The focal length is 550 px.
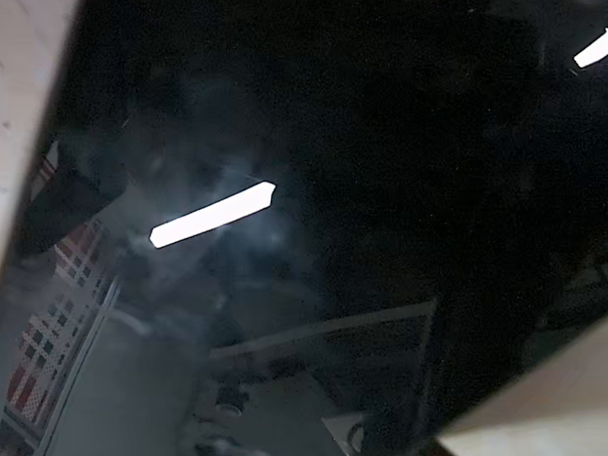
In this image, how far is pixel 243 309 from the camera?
0.09 meters

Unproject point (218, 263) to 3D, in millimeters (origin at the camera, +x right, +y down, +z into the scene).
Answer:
(-14, 5, 88)

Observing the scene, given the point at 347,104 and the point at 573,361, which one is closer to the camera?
the point at 347,104

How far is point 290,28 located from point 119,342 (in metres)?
0.06

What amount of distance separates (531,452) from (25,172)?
0.10 metres

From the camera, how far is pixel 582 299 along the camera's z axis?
0.09 meters

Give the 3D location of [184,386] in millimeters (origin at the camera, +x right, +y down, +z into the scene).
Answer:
(-23, 28, 105)

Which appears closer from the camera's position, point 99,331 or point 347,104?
point 347,104

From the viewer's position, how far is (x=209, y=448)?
0.12 m

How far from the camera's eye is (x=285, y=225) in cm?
8.4

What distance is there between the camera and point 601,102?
0.07 m

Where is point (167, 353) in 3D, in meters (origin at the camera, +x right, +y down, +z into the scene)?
(-0.025, 0.021, 0.100)

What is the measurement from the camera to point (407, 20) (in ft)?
0.22

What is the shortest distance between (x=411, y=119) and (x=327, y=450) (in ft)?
0.21

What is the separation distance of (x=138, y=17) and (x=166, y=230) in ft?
0.10

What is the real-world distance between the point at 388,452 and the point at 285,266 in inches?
1.68

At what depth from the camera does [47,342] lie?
101 mm

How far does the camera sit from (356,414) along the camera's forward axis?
10.7cm

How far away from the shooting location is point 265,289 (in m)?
0.09

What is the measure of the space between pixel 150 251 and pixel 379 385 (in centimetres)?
4.3

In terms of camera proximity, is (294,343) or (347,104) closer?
(347,104)
